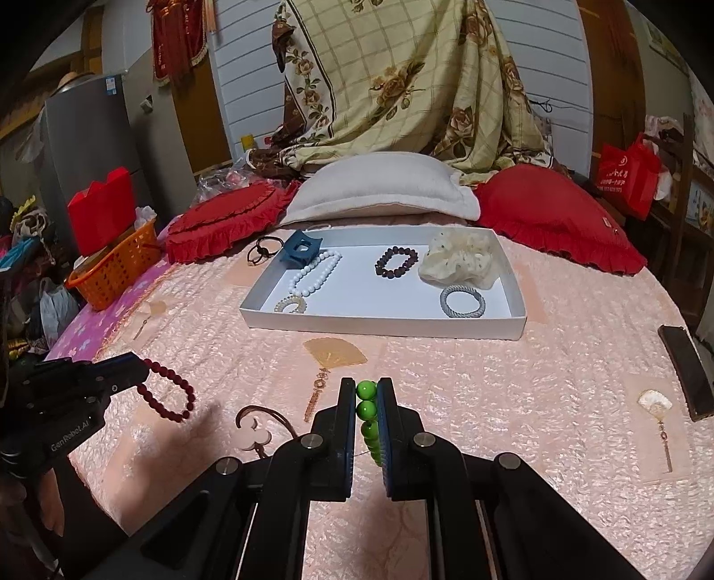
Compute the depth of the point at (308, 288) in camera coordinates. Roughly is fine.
15 inches
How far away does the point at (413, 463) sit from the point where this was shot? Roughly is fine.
3 inches
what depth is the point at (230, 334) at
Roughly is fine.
13 inches
